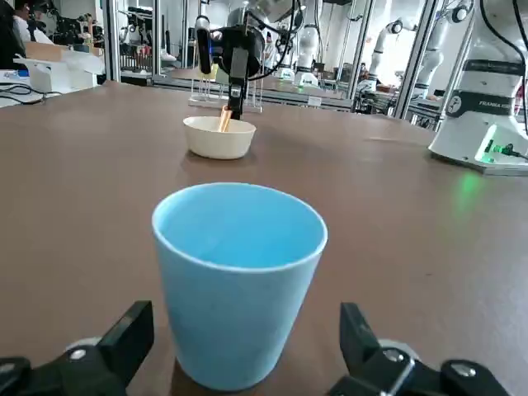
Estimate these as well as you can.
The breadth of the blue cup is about 62 millimeters.
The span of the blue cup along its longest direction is 100 millimeters.
